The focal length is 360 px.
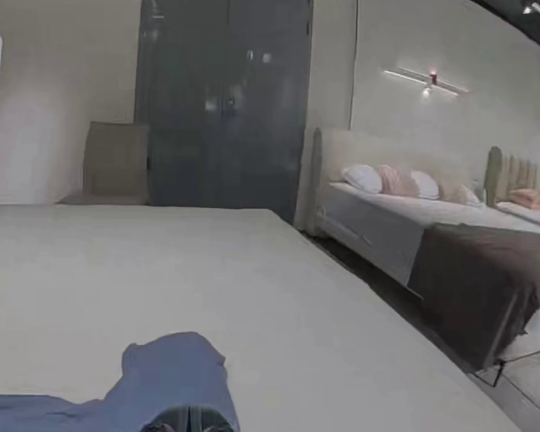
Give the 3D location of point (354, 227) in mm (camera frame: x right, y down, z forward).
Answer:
(601, 77, 2520)

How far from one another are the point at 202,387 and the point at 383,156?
10.167 feet

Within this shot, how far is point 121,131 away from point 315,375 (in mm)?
1849

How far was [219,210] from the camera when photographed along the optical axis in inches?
54.45

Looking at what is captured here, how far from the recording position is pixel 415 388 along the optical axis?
17.90 inches

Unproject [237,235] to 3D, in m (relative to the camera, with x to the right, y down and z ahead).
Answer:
(-0.099, 0.059, 1.084)

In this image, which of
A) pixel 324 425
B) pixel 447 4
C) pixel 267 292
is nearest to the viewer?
pixel 324 425

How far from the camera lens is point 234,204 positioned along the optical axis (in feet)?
10.22

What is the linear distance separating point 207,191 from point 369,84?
1.82 metres

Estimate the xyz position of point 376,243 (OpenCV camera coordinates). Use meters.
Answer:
(0.684, 0.161, 2.244)

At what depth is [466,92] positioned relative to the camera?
3563mm

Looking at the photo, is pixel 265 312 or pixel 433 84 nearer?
pixel 265 312

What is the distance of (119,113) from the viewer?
2.60 m

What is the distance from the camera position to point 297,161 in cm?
319.0

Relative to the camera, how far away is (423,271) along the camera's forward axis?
1769 millimetres

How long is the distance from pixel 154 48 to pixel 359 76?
5.969 ft

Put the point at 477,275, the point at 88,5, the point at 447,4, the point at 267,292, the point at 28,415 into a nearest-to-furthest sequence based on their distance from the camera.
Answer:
the point at 28,415 < the point at 267,292 < the point at 477,275 < the point at 88,5 < the point at 447,4

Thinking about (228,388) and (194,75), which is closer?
(228,388)

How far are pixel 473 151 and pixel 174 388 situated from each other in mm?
4316

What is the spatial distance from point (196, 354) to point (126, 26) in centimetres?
283.8

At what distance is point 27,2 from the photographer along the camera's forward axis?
2.13 metres

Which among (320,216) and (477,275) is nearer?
(477,275)

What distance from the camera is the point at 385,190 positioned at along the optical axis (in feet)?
9.09
